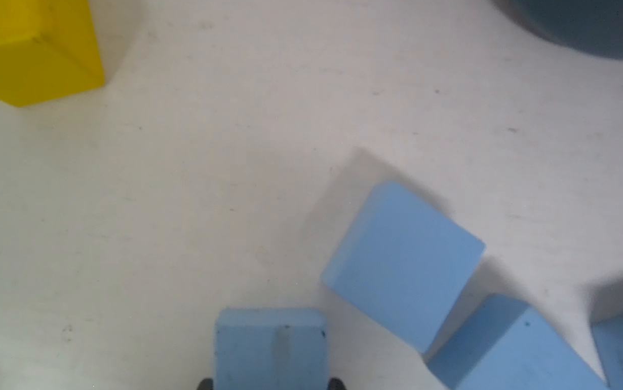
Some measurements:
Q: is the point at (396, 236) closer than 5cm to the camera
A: No.
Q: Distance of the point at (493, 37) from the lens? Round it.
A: It's roughly 11cm from the lens.
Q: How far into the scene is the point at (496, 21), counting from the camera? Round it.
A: 11cm.
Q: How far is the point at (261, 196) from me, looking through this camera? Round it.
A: Approximately 10cm.
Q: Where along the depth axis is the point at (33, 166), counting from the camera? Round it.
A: Close to 9cm.
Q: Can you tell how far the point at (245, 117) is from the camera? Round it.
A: The point at (245, 117) sits about 10cm away.
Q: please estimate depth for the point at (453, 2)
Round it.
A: It's roughly 11cm from the lens.
